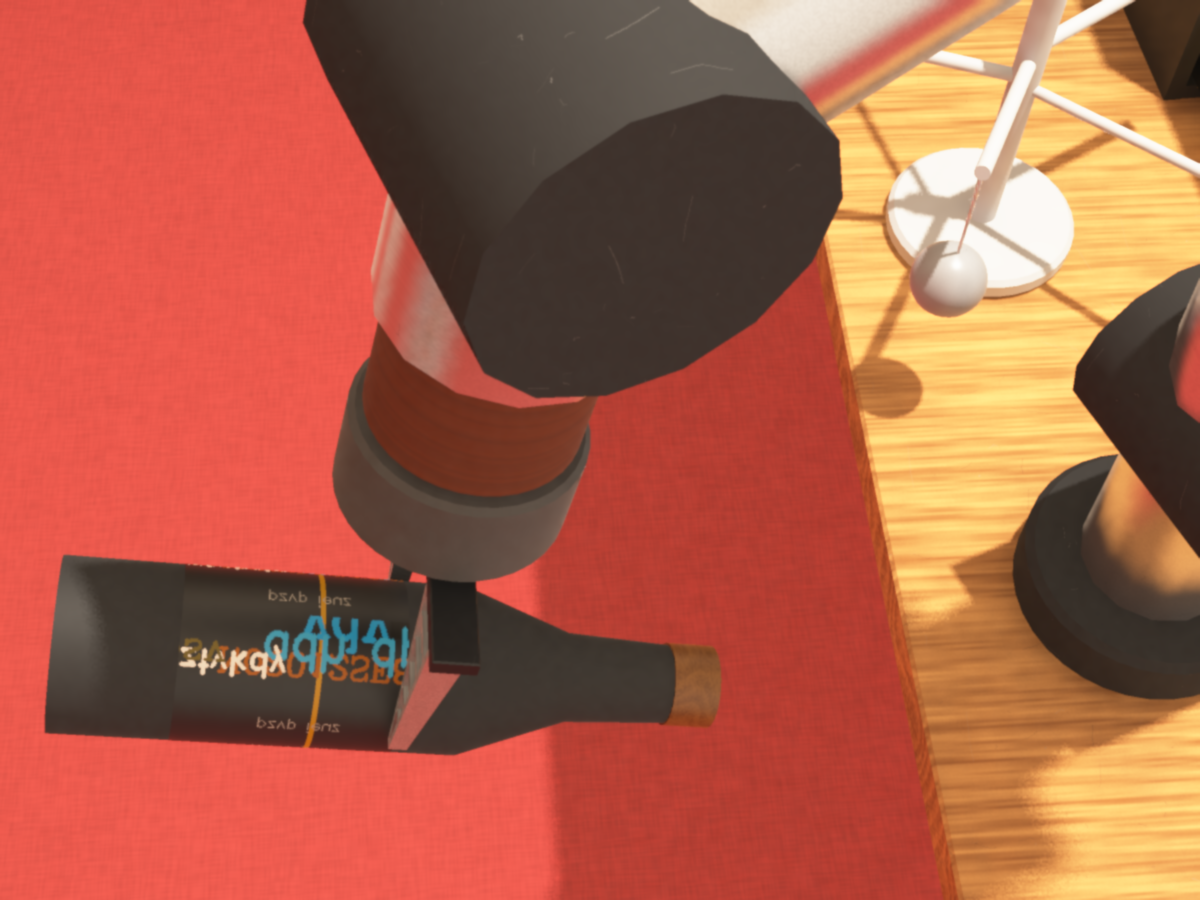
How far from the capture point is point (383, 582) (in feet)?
2.024

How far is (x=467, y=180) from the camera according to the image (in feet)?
1.276

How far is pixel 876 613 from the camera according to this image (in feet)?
5.716

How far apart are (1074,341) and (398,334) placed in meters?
0.630

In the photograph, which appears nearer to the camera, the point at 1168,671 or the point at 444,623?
the point at 444,623

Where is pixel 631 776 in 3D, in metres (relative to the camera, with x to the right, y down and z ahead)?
(0.029, 0.300, 1.634)

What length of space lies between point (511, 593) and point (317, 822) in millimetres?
293

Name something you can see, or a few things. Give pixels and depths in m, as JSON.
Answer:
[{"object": "bottle", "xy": [330, 663], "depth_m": 0.589}]

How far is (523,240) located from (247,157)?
1736 millimetres

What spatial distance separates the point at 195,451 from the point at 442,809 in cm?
47.2

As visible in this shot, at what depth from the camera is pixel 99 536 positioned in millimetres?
1757

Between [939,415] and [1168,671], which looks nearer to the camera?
[1168,671]

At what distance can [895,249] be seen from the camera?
1041 mm

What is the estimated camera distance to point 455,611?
52.2 cm

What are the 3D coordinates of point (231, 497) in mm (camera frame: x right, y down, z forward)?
(-371, 48, 1789)

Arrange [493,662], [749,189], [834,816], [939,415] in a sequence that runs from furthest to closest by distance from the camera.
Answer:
[834,816], [939,415], [493,662], [749,189]

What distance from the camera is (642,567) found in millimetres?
1761

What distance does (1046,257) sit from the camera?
102.3 cm
